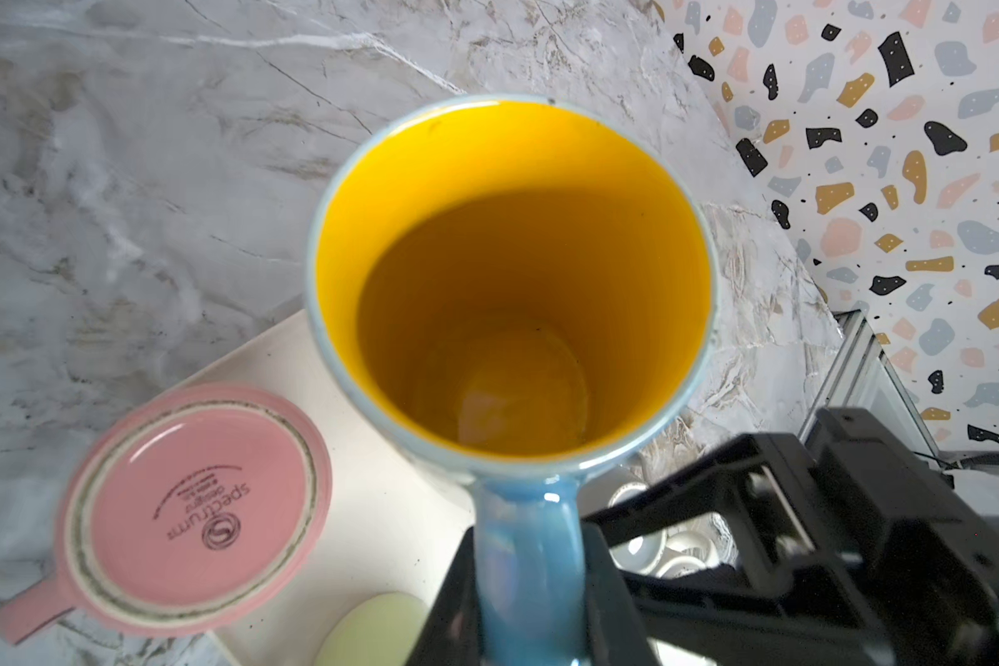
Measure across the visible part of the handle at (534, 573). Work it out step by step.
True size: about 1.9 cm
Edge pixels: (476, 577), (584, 570)
Size in the image = sqrt((584 - 476)^2 + (577 - 570)^2) = 108 px
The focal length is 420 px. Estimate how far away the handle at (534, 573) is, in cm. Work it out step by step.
Depth = focal length * true size / size in the image = 420 * 1.9 / 108 = 7.4 cm
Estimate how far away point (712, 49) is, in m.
0.627
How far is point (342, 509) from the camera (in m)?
0.283
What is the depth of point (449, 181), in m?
0.112
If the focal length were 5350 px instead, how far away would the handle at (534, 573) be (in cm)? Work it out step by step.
Depth = focal length * true size / size in the image = 5350 * 1.9 / 108 = 94.1 cm
